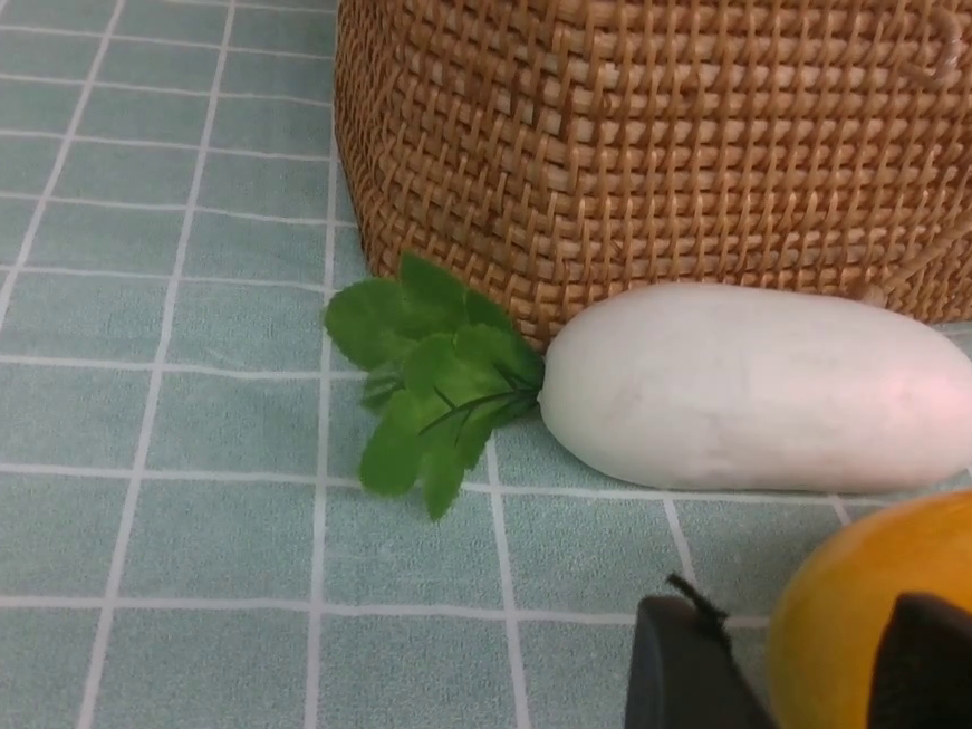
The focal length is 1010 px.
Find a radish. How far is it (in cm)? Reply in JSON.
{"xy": [763, 392], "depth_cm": 24.6}
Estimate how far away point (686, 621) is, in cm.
10.4
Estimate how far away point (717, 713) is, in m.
0.09
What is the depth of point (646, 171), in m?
0.27
